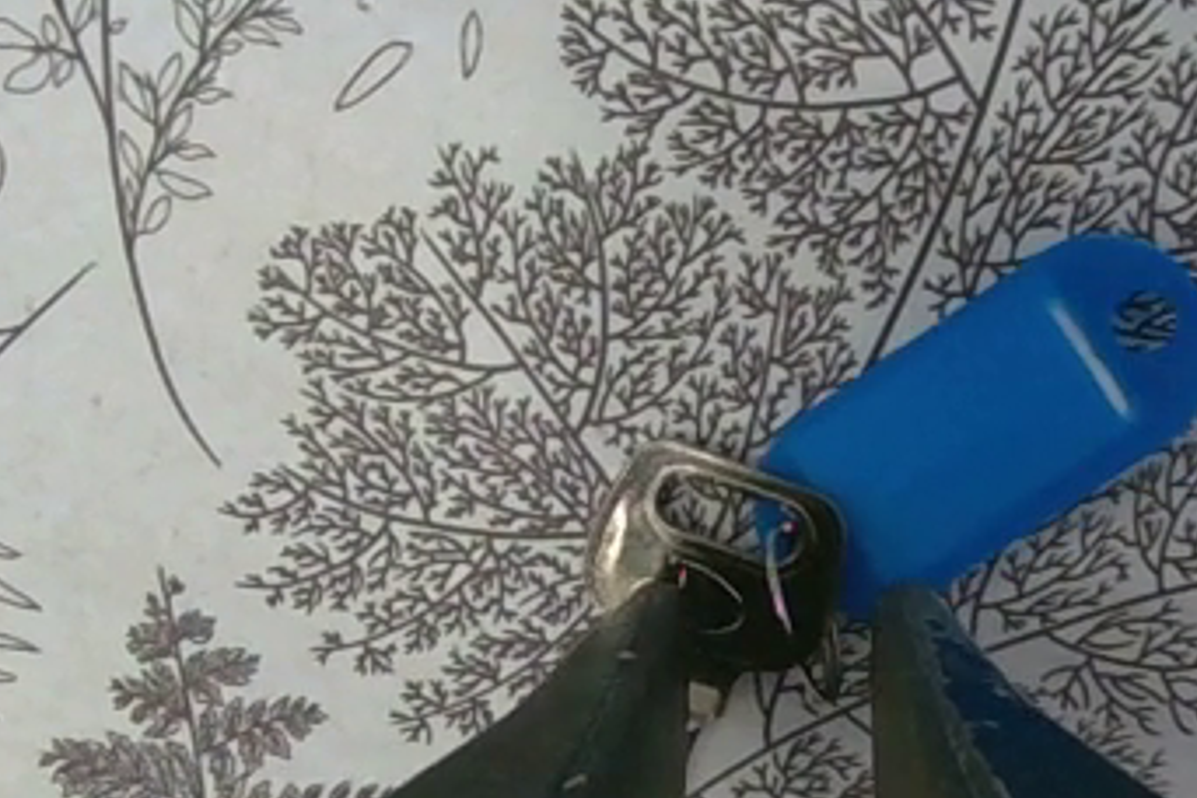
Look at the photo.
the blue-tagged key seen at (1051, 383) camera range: 139 mm
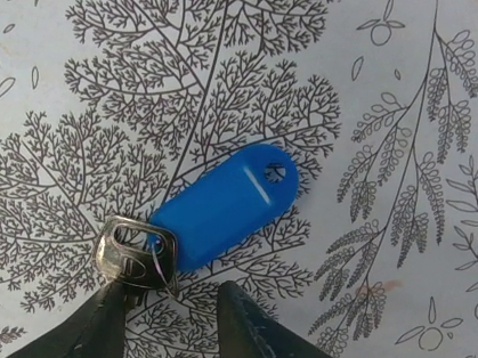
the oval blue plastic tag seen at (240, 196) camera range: 141 mm
